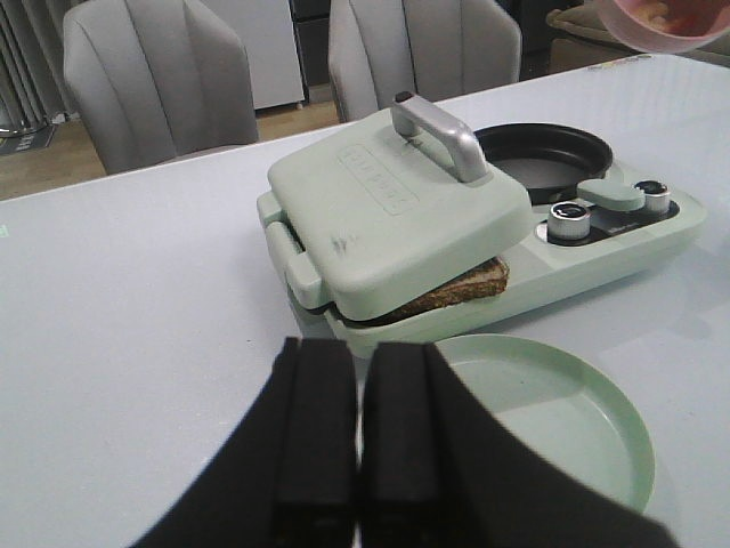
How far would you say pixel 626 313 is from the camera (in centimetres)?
47.3

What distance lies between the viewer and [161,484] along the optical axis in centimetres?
37.9

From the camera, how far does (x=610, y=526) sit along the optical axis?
6.1 centimetres

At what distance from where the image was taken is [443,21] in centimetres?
139.0

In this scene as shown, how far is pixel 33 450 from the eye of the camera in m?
0.416

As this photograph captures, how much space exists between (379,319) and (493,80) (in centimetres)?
113.5

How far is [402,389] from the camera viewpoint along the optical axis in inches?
3.85

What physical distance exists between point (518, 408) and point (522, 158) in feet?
1.049

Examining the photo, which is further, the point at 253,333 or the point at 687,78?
the point at 687,78

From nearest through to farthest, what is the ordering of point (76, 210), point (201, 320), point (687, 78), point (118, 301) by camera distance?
point (201, 320), point (118, 301), point (76, 210), point (687, 78)

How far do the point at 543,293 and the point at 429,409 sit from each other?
378 mm

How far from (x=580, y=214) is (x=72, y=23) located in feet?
4.918

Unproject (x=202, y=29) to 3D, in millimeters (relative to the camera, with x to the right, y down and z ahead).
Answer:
(-462, -619, 1591)

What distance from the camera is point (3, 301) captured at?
593 mm

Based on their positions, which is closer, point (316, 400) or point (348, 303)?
point (316, 400)

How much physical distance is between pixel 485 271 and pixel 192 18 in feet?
4.821

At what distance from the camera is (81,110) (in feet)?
4.797

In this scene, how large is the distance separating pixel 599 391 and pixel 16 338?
51.4 cm

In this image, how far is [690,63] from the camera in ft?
3.308

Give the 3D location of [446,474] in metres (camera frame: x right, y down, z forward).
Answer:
(0.011, 0.031, 0.077)

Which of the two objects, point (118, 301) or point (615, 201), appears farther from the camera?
point (118, 301)

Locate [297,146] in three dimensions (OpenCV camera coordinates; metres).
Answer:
(-0.107, -0.159, 0.872)

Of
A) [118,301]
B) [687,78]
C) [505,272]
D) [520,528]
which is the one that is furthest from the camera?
[687,78]
